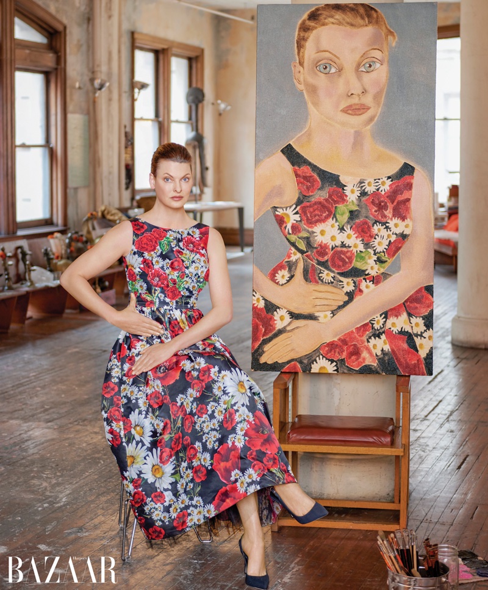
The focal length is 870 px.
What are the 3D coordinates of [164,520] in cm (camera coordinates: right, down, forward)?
(-28, 80, 309)

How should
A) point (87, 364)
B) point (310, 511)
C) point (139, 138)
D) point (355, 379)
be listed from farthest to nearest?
point (139, 138) → point (87, 364) → point (355, 379) → point (310, 511)

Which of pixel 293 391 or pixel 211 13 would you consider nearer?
pixel 293 391

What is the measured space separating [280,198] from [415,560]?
1.55 m

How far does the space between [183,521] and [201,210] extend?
1035 cm

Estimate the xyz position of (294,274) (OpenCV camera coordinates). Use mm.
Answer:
(212, -86, 3635)

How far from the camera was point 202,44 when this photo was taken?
1481cm

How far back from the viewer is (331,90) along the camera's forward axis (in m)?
3.56

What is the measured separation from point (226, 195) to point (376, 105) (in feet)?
40.9

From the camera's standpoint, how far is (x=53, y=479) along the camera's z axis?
14.0ft

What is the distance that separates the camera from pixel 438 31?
1421 centimetres

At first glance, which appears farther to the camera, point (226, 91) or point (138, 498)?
point (226, 91)

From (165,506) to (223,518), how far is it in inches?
9.1

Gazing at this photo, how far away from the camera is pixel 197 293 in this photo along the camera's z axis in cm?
326

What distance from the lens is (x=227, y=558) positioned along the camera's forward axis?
3.32 metres

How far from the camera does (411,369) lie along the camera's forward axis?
3598mm

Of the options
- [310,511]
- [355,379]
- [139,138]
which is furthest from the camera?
[139,138]

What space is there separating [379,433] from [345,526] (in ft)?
1.46

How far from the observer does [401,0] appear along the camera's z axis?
12.1 ft

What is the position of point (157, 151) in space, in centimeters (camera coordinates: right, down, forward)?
(-31, -52, 316)

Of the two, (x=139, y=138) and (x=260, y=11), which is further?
(x=139, y=138)

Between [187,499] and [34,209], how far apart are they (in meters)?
7.88

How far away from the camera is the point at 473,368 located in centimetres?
693
